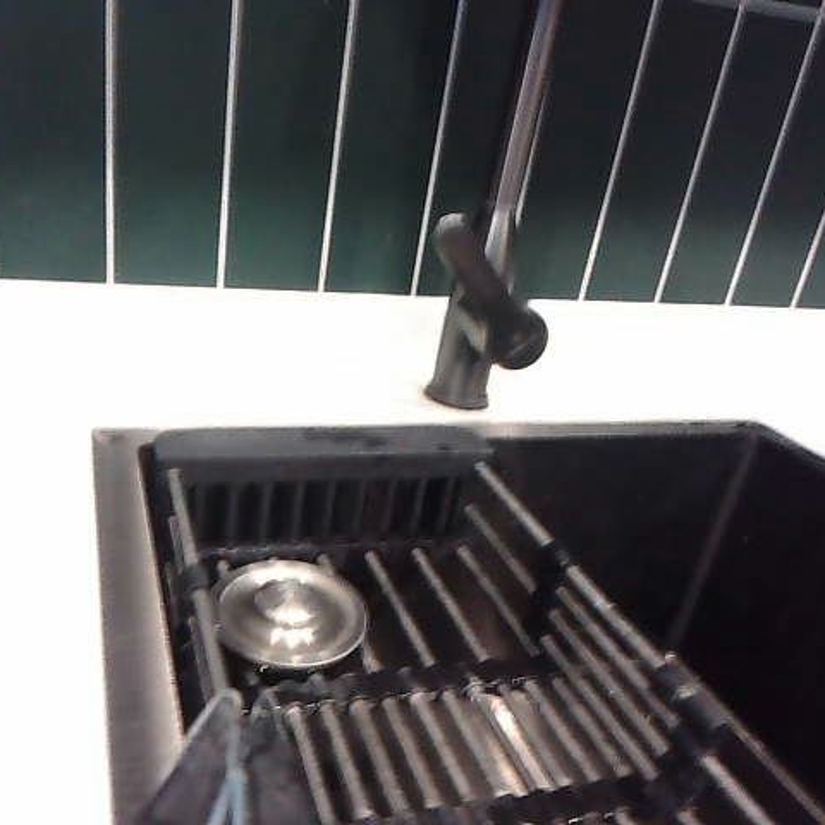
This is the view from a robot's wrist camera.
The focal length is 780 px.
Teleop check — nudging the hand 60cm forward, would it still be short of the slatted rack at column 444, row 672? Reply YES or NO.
NO
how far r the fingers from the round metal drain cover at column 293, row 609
roughly 32.1cm
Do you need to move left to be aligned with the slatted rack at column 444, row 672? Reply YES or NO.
NO
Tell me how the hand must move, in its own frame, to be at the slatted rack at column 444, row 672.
right 7.0cm, then down 23.2cm, then forward 22.4cm
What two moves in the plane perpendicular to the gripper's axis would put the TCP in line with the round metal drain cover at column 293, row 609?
left 0.9cm, then down 20.9cm
